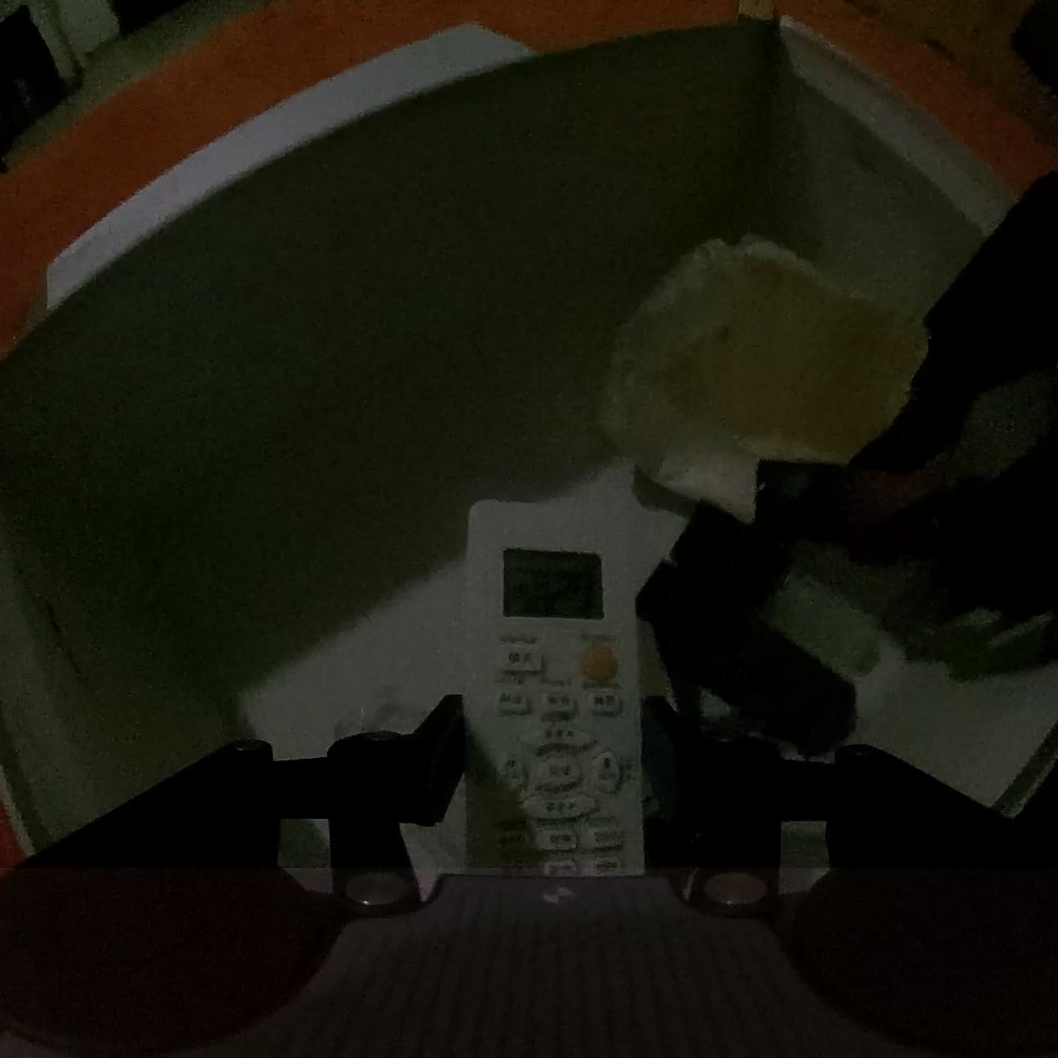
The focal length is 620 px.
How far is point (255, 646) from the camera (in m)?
0.208
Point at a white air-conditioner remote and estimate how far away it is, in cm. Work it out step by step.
Pixel: (551, 693)
Edge pixels: (465, 689), (638, 685)
Size in the image = √((638 - 465)² + (689 - 685)²) = 173 px
True size ≈ 4.0 cm
Depth = focal length × true size / size in the image = 620 × 4.0 / 173 = 14.3 cm
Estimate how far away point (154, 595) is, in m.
0.215
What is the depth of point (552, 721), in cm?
13.6
